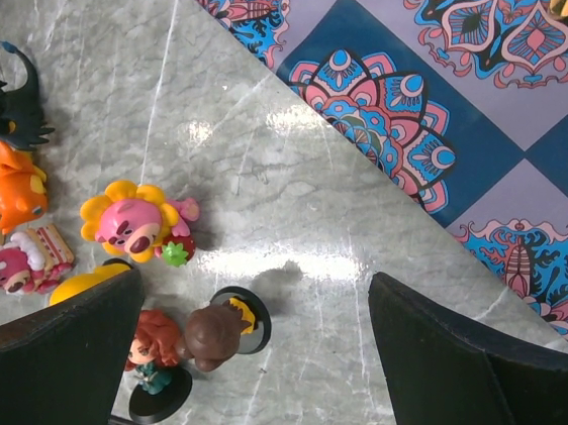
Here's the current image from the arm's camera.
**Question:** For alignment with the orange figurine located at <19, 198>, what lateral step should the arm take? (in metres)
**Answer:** 0.179 to the left

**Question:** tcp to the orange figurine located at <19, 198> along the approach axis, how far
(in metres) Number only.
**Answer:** 0.123

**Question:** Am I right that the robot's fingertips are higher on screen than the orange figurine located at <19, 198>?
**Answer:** no

